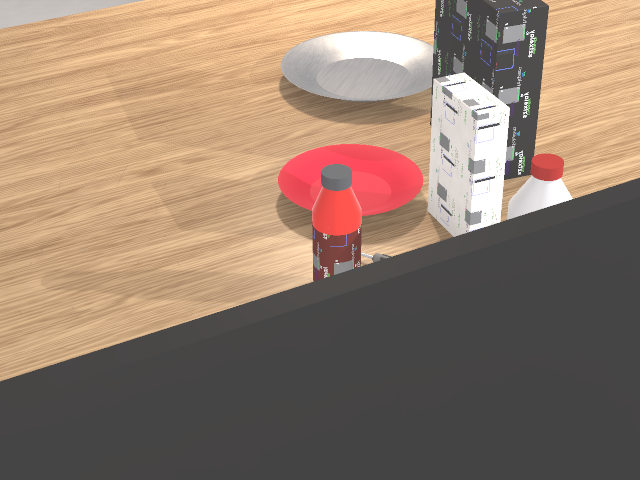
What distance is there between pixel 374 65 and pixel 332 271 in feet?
1.904

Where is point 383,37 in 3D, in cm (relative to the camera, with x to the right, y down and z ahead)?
(9.3, -29.7, 170.2)

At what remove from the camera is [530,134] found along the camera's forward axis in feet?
4.480

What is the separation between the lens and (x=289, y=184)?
1.354m

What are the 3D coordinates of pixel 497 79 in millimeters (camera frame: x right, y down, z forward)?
(200, -181, 1309)

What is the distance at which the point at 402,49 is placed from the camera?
5.516ft

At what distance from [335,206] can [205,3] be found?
85.8 centimetres

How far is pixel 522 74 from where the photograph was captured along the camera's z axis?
131.7 cm

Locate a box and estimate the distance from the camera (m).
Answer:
[497,61], 1.296 m

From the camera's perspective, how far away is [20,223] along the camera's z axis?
132.0cm

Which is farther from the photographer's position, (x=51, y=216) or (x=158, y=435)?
(x=51, y=216)

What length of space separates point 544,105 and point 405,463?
85.8 cm

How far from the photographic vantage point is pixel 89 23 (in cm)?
181.4

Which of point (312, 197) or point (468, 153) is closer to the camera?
point (468, 153)

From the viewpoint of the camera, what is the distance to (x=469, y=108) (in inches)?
46.52

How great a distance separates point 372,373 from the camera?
0.743 metres

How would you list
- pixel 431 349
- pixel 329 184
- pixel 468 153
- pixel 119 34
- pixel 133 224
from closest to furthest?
pixel 431 349 → pixel 329 184 → pixel 468 153 → pixel 133 224 → pixel 119 34

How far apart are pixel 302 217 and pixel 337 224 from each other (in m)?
0.201
